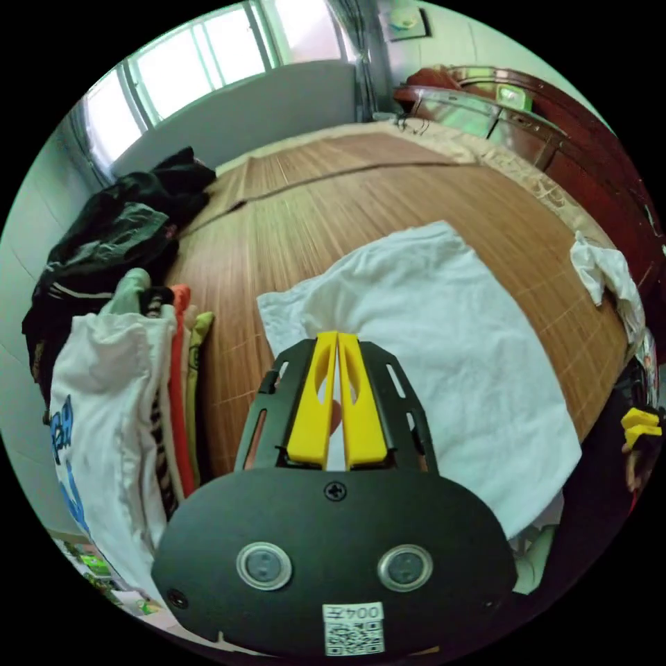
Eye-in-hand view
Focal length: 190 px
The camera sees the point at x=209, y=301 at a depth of 0.298 meters.
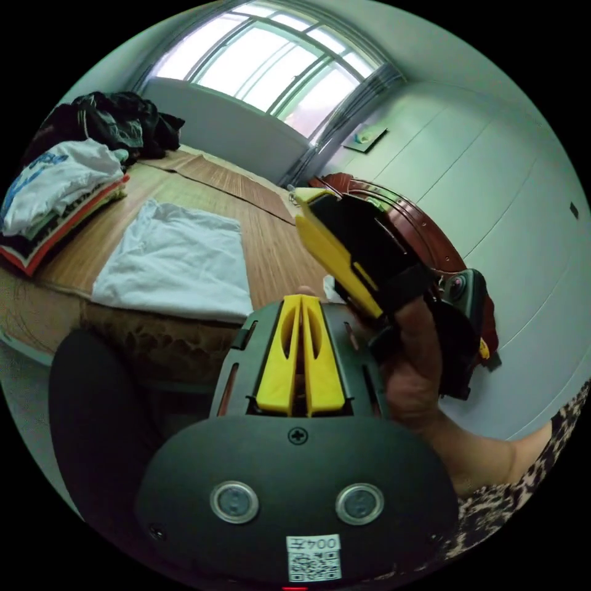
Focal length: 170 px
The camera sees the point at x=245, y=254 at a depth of 0.500 meters.
